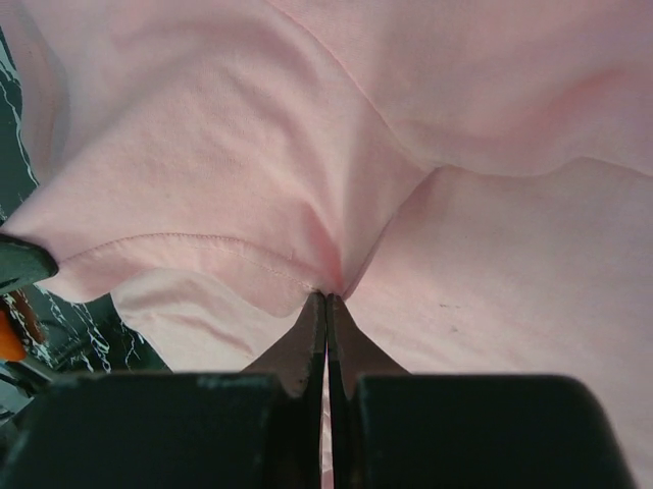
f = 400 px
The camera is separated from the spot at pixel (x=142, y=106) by 14.9 centimeters.
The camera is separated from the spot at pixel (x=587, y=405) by 3.3 centimeters.
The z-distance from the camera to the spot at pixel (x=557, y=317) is 15.0 centimeters.
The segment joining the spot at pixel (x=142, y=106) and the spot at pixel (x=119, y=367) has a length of 32.5 centimeters.
